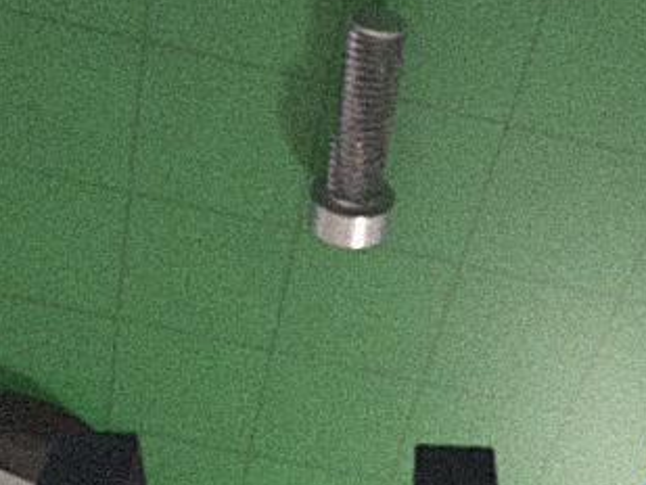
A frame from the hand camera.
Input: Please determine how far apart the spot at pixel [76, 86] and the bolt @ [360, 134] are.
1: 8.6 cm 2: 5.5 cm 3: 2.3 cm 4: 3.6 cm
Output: 1
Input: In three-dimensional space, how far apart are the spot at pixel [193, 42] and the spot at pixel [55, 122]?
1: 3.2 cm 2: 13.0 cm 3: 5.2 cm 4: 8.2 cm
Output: 3
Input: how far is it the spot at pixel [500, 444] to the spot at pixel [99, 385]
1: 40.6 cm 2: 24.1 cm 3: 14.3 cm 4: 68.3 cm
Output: 3
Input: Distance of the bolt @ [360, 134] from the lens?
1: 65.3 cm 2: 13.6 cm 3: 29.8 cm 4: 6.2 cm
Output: 3
